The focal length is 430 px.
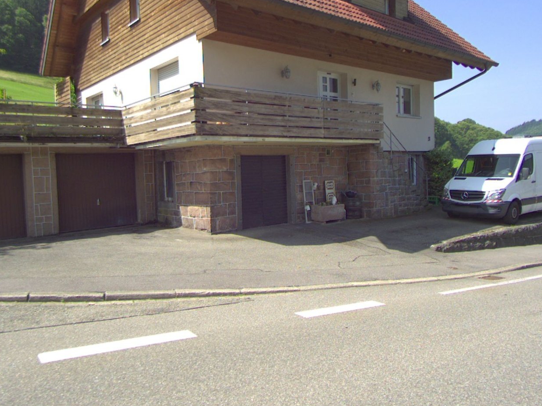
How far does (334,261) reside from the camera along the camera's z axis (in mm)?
8727

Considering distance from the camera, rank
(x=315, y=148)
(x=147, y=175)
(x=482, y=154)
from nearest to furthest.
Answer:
(x=147, y=175)
(x=315, y=148)
(x=482, y=154)

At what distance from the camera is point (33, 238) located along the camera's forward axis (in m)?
9.75

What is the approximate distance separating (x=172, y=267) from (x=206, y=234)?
3.21 m

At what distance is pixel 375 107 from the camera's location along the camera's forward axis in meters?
13.9

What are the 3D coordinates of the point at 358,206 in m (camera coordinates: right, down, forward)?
(2.85, 0.12, 14.71)

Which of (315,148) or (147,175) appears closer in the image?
(147,175)

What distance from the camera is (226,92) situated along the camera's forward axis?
9719mm

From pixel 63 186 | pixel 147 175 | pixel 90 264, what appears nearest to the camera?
pixel 90 264

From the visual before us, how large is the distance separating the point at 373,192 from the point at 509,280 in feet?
22.0

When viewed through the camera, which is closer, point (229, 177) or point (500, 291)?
point (500, 291)

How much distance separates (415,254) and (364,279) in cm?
286

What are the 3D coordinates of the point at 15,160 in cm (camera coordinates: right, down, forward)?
(-668, -108, 1055)

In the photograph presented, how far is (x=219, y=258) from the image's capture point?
811 centimetres

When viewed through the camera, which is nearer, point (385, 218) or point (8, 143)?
point (8, 143)

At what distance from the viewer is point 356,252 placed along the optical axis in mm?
9737

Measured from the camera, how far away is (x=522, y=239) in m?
13.4

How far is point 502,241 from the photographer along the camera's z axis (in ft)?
42.1

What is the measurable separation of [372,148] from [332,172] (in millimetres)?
1514

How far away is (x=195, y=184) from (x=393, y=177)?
750 cm

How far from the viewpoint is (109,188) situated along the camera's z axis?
1233cm

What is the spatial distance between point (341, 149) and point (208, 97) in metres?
5.81

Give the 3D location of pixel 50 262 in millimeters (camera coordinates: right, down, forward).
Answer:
(-3800, 985, 7050)
